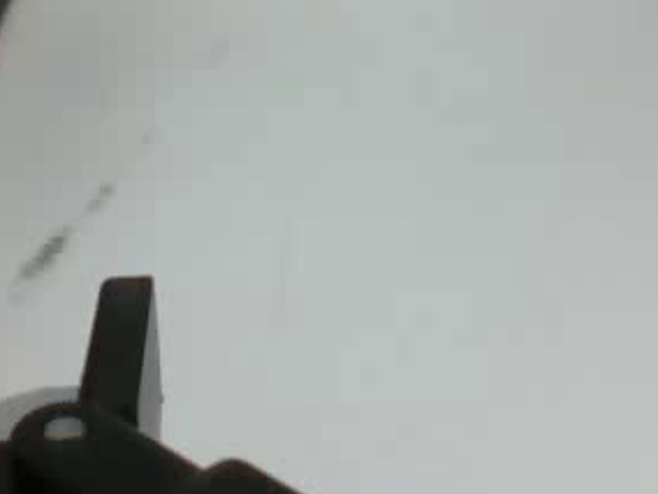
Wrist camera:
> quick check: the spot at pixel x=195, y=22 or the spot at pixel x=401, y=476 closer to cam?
The spot at pixel x=401, y=476, by the look of it.
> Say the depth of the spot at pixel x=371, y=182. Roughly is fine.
I'd say 43 cm.
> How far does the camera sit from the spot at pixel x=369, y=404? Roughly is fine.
The spot at pixel x=369, y=404 sits about 40 cm away.
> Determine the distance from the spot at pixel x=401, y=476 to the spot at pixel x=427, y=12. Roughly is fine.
Around 16 cm, point to point.
